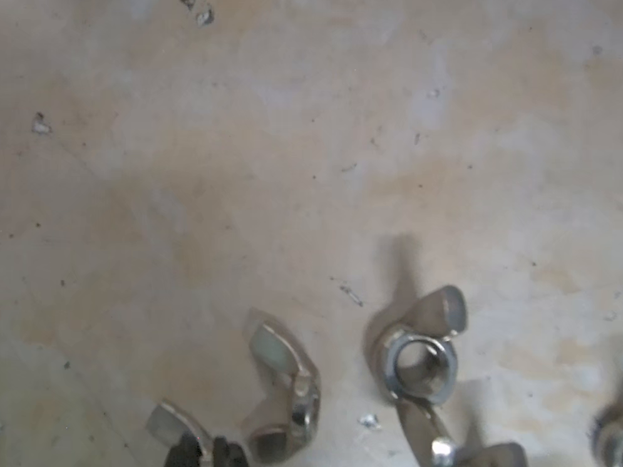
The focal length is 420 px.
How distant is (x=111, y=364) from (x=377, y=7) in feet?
0.384

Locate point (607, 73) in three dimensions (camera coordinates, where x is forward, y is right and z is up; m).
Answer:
(0.132, 0.076, 0.040)

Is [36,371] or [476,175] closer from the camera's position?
[36,371]

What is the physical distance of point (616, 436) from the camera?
0.416 feet

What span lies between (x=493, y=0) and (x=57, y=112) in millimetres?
124

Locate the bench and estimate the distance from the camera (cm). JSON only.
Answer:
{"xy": [281, 109], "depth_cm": 11.6}

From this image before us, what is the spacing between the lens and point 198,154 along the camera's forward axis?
0.367ft

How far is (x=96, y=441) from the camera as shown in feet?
0.345

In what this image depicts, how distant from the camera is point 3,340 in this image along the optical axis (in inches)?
3.96

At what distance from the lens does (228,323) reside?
11.2cm

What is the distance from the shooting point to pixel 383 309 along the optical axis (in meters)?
0.120

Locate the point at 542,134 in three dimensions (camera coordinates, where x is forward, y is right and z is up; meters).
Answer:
(0.128, 0.059, 0.025)

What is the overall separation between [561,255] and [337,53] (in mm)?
77

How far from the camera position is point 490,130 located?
0.413 ft

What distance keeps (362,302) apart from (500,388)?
4.1 centimetres

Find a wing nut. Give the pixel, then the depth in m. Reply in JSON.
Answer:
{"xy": [167, 424], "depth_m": 0.109}

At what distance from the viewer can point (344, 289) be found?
11.8cm
